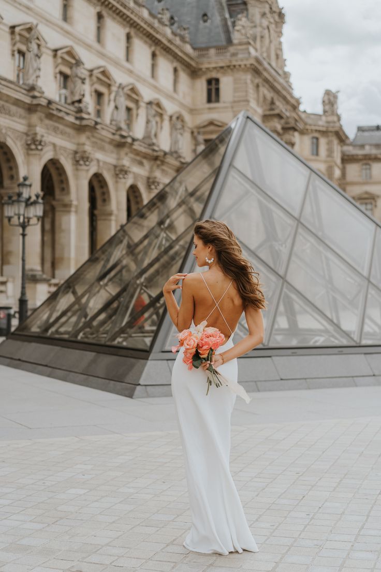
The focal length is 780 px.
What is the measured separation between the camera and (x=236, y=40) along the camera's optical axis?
54.3 metres

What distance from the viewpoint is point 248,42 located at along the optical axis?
53.9m

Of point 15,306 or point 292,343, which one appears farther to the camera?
point 15,306

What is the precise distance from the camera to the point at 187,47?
52250 millimetres

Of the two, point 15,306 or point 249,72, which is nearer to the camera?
point 15,306

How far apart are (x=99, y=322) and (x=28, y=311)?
18359 mm

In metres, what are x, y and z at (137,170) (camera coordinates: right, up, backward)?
(-2.85, 6.21, -41.66)

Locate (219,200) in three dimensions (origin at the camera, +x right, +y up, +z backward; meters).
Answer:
(0.42, 1.24, -11.23)

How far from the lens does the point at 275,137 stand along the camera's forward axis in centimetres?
1270

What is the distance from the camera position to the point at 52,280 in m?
32.1

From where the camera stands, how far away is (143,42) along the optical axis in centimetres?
4588

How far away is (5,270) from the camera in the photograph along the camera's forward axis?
3194 centimetres

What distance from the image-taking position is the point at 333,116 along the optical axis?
76.9 metres

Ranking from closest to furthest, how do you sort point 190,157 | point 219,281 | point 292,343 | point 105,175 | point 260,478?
1. point 219,281
2. point 260,478
3. point 292,343
4. point 105,175
5. point 190,157

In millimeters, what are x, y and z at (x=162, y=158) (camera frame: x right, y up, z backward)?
(-1545, 7119, -43312)

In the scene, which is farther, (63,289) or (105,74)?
(105,74)

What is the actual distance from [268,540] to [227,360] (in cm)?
106

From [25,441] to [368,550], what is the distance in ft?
12.4

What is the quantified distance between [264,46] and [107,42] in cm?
2160

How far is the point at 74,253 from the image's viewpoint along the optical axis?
118 feet

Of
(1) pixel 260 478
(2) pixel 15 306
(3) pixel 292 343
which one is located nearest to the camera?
(1) pixel 260 478

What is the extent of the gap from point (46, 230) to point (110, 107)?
26.7 ft

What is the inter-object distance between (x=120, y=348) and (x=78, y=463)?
15.0 feet
